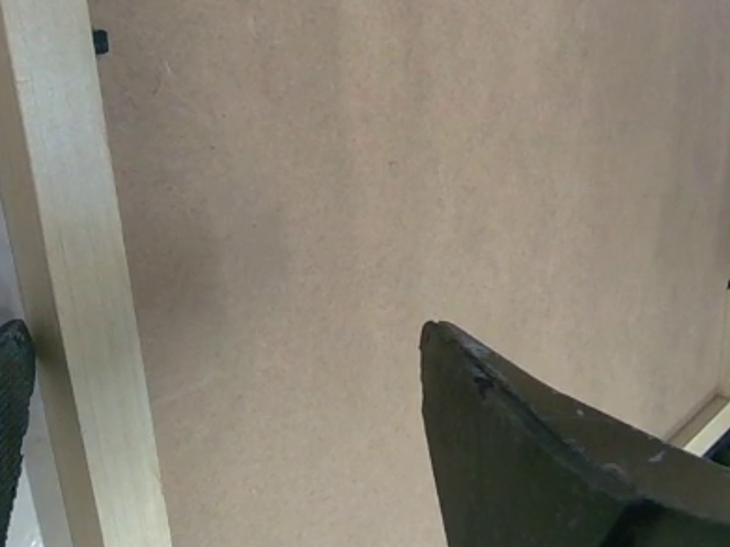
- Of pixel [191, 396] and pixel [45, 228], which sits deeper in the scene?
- It would be pixel [191, 396].
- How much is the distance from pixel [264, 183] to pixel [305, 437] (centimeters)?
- My estimate is 6.7 centimetres.
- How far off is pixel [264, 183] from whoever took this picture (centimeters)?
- About 17.3 centimetres from the camera.
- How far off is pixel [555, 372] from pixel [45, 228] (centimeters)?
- 20.6 centimetres or so.
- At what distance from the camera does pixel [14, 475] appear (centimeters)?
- 12.8 centimetres or so.
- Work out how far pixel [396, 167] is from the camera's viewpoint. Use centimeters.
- Close to 20.6 centimetres.
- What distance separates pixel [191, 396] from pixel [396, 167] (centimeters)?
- My estimate is 7.8 centimetres.
